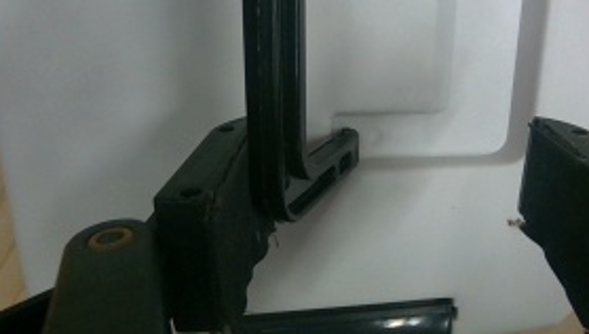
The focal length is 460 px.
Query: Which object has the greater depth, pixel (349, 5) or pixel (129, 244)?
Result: Pixel (349, 5) sits farther back.
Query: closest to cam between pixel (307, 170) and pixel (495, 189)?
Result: That would be pixel (307, 170).
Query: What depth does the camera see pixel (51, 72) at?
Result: Pixel (51, 72) sits about 11.6 cm away.
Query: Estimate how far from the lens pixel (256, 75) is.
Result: 7.3 cm, roughly.
